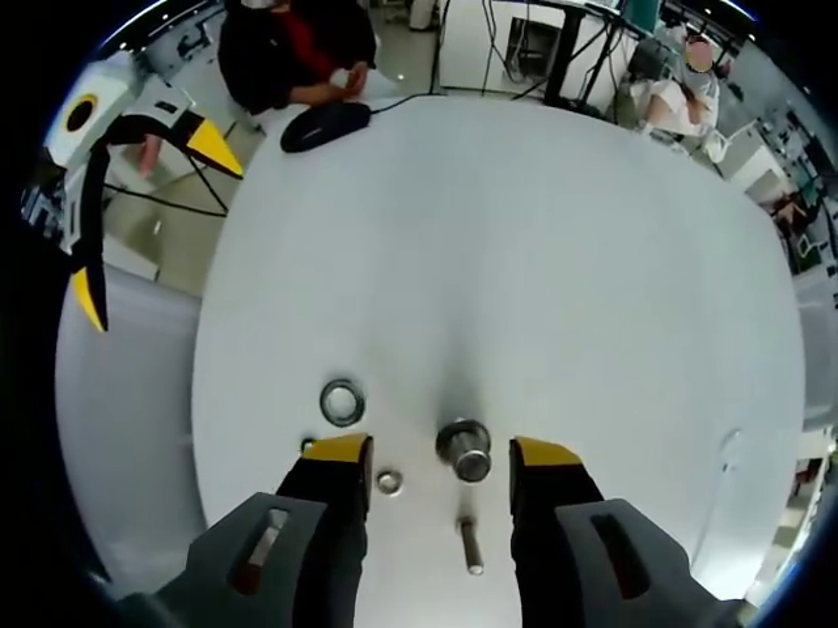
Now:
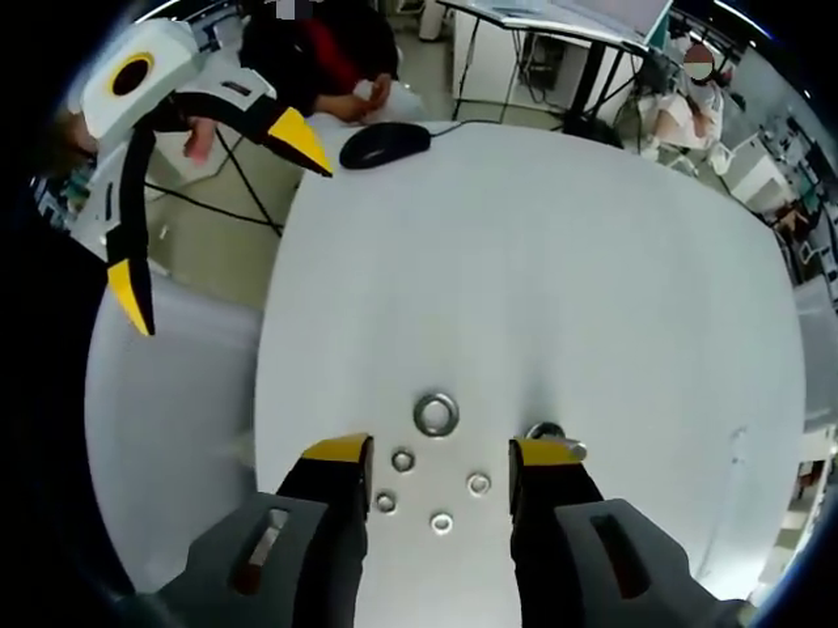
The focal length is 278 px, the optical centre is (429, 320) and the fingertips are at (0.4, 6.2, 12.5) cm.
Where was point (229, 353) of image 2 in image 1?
[175, 339]
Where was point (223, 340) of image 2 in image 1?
[169, 327]
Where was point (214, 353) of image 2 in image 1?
[162, 340]
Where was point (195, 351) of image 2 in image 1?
[144, 337]
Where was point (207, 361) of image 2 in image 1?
[155, 347]
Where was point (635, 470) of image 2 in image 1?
[622, 468]
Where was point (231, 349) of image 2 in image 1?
[176, 335]
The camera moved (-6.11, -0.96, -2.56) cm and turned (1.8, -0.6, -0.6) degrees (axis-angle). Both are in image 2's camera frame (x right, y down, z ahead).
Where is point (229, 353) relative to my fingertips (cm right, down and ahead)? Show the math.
Same point in image 1: (175, 339)
Lens distortion: too large to triangulate
Depth by eye: about 22.2 cm
Right of the camera: about -19.7 cm
Down from the camera: about 3.3 cm
Offset = (right, down, depth) - fingertips = (-19.7, 3.3, 22.2) - (0.4, 6.2, 12.5) = (-20.1, -2.9, 9.7) cm
Would closing now pinch that exact spot? no
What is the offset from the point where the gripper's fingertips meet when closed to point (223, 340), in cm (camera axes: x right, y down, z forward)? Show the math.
Same point in image 1: (169, 327)
Lens distortion: too large to triangulate
Depth by eye: about 21.4 cm
Right of the camera: about -19.9 cm
Down from the camera: about 2.0 cm
Offset = (right, down, depth) - fingertips = (-19.9, 2.0, 21.4) - (0.4, 6.2, 12.5) = (-20.3, -4.2, 8.9) cm
Would closing now pinch that exact spot? no
